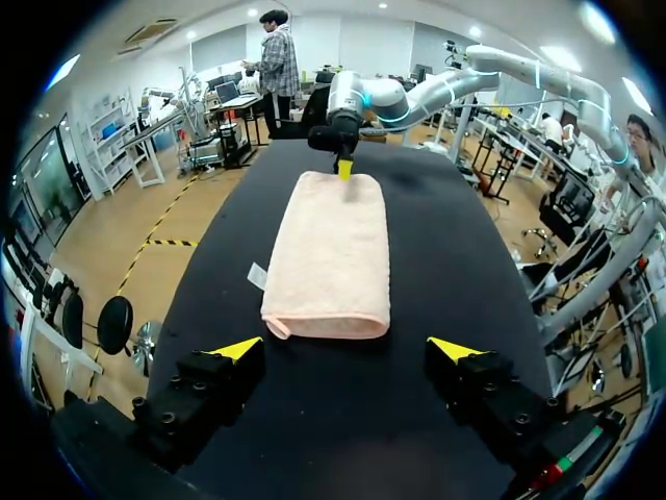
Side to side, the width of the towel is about 175 millimetres.
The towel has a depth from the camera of 314 millimetres.
